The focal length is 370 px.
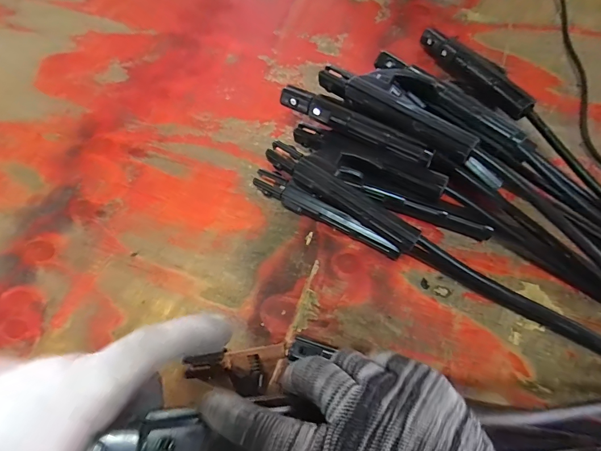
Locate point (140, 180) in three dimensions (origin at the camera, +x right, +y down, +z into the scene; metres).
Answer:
(-0.215, -0.060, 0.493)

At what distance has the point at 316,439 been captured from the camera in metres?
0.165

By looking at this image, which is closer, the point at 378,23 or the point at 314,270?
the point at 314,270

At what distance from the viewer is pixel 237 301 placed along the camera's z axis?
419mm

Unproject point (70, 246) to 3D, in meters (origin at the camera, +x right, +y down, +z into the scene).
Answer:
(-0.282, 0.026, 0.452)

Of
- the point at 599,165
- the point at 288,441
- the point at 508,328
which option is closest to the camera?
the point at 288,441

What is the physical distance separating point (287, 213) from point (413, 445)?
0.328 metres

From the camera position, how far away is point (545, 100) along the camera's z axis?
0.521m

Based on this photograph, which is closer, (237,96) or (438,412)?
(438,412)

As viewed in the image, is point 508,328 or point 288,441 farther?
point 508,328

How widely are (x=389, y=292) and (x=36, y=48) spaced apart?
68.1cm

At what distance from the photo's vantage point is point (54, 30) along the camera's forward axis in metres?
0.630

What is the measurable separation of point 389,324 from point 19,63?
69.2 cm

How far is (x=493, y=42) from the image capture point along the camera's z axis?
584 mm

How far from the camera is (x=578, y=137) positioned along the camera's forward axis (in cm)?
49.7

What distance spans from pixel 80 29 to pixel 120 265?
45.2cm

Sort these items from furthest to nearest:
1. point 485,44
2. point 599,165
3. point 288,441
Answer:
point 485,44 > point 599,165 > point 288,441

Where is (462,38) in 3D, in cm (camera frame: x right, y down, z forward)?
(26.2, -30.2, 59.7)

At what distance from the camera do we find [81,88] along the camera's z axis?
56.7 cm

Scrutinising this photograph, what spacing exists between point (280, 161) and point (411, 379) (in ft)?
0.988

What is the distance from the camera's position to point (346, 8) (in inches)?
24.43

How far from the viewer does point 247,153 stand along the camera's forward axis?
510mm

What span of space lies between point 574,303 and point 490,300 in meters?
0.097
